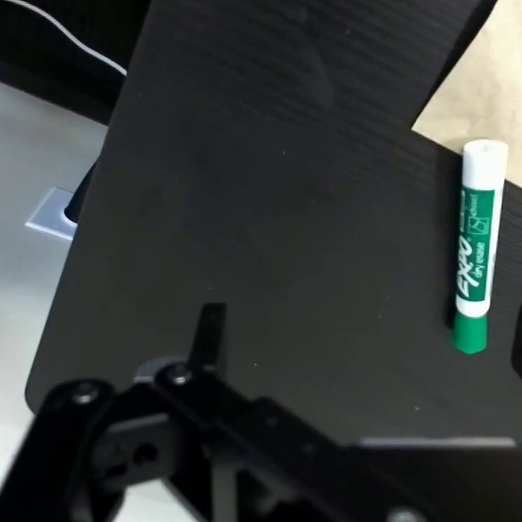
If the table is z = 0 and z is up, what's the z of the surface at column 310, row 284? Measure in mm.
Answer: 0 mm.
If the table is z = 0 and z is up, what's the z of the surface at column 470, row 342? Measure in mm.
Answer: 21 mm.
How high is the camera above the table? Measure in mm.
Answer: 236 mm.
